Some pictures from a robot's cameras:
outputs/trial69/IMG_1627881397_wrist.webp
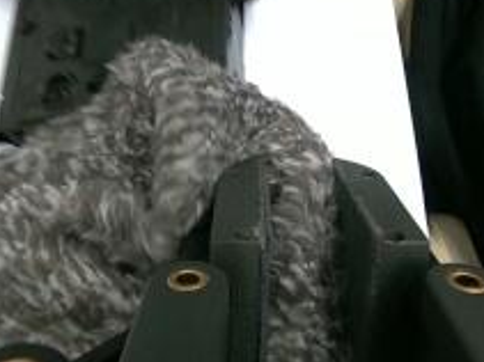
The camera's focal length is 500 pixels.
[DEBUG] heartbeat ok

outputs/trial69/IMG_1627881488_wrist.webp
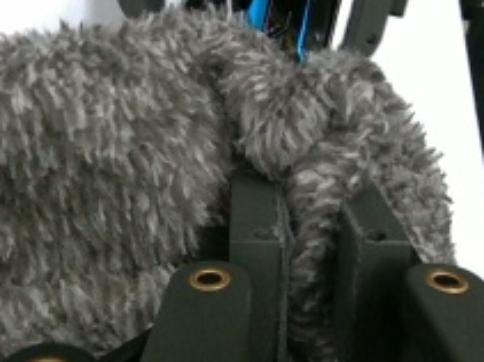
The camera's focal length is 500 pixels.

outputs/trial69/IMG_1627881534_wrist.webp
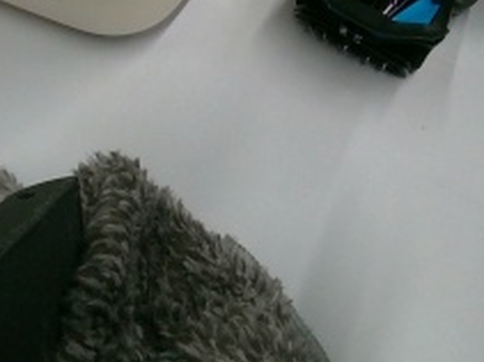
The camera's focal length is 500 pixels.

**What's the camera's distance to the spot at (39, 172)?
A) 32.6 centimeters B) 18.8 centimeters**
B) 18.8 centimeters

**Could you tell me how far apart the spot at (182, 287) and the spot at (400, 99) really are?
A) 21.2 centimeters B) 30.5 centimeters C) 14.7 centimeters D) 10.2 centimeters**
C) 14.7 centimeters

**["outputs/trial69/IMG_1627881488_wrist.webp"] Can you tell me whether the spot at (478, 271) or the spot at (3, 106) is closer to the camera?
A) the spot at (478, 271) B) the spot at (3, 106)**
B) the spot at (3, 106)

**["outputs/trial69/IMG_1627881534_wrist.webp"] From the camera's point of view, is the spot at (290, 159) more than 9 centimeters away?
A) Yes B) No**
A) Yes

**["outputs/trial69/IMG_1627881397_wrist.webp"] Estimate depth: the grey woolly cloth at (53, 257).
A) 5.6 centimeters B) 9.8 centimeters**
B) 9.8 centimeters

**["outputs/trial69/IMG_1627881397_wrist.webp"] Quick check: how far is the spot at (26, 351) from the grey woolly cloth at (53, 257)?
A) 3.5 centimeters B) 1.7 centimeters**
A) 3.5 centimeters

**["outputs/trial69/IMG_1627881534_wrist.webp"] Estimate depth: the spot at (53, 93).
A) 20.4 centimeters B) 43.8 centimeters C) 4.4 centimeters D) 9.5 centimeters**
A) 20.4 centimeters

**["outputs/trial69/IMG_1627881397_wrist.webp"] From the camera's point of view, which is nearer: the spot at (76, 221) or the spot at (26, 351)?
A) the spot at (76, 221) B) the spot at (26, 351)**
B) the spot at (26, 351)

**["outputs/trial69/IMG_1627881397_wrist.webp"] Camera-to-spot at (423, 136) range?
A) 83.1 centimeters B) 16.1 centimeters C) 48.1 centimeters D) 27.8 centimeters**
D) 27.8 centimeters

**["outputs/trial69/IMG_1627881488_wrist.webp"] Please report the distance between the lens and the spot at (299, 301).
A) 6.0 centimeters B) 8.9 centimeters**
B) 8.9 centimeters

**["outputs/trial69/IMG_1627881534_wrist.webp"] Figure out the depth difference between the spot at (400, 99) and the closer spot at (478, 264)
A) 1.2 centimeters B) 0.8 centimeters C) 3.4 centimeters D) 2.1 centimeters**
C) 3.4 centimeters

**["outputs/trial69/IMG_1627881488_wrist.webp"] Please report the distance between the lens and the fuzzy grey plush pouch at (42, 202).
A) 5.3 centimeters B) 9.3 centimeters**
B) 9.3 centimeters

